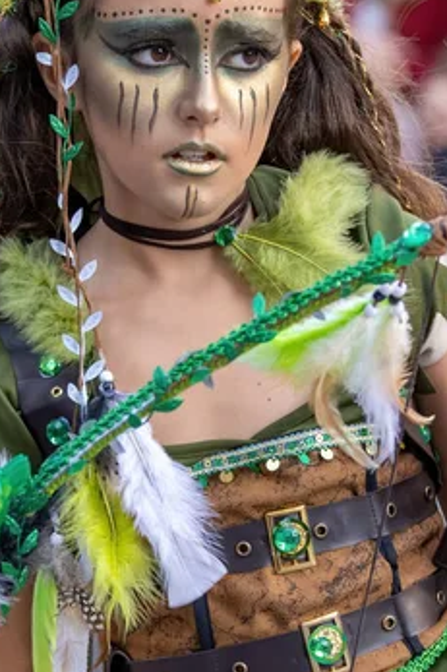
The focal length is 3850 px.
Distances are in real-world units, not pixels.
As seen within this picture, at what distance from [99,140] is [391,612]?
57 centimetres

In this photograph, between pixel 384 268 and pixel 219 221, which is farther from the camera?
pixel 219 221

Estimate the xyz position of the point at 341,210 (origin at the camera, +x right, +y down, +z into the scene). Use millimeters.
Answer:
(125, -134, 4094)

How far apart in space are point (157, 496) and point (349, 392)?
214mm

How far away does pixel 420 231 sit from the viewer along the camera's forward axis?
308 cm

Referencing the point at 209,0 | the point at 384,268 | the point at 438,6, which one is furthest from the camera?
the point at 438,6

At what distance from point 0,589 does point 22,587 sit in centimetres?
26

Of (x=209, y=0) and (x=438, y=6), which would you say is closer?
(x=209, y=0)

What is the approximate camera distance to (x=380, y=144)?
4.34 m

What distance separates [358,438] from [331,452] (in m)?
0.03

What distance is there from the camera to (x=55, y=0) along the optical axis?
3.91 metres

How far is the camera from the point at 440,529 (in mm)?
4151

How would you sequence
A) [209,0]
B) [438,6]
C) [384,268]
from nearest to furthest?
[384,268] < [209,0] < [438,6]

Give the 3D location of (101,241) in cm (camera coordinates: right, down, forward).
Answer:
(-13, -10, 415)

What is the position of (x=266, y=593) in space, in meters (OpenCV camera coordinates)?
(0.04, 0.26, 3.85)

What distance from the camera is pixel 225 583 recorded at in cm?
386

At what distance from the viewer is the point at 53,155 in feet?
13.8

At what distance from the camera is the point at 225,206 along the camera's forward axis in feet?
13.2

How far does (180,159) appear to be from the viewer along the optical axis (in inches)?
150

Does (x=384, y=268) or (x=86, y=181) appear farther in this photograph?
(x=86, y=181)

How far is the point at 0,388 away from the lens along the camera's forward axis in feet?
12.8

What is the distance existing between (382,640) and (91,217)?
0.65 meters

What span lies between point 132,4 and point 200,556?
546 millimetres
